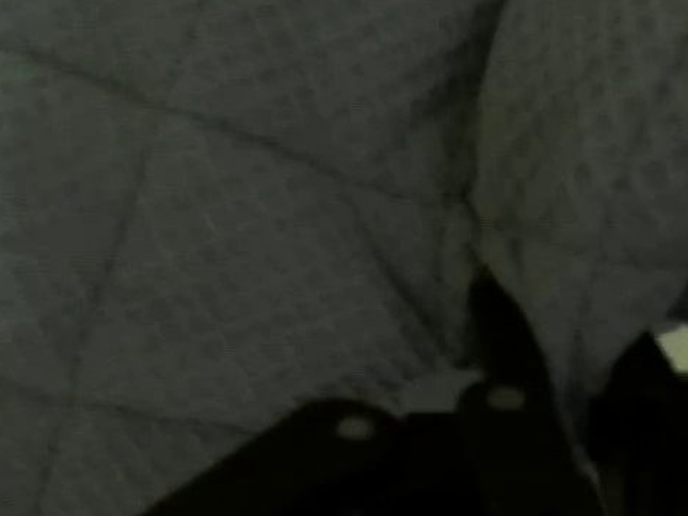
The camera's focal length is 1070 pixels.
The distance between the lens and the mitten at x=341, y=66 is 15.7 centimeters.
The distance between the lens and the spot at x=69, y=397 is 17.6 centimeters.
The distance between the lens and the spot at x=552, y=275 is 13.7 centimeters.
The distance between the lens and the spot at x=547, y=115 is 13.8 centimeters.
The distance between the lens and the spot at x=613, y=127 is 12.6 centimeters.
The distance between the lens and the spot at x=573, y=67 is 13.5 centimeters.
